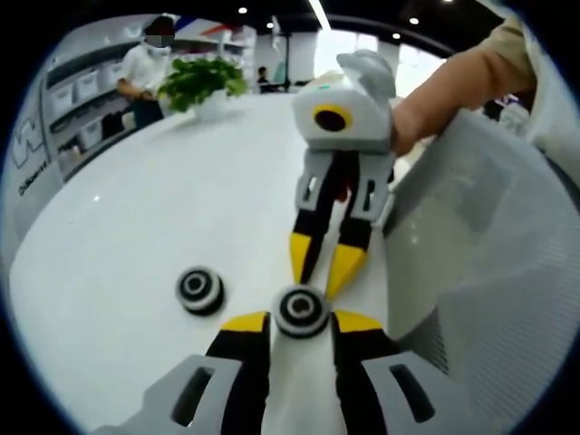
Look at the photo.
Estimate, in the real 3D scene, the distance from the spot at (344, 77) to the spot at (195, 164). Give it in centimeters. 34.0
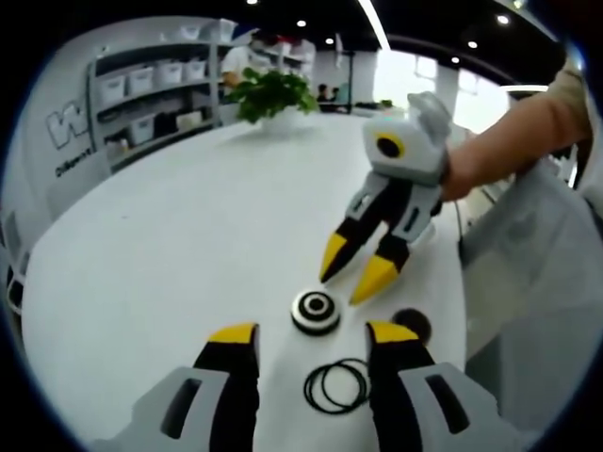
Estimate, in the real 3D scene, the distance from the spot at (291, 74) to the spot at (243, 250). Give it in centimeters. 72.2
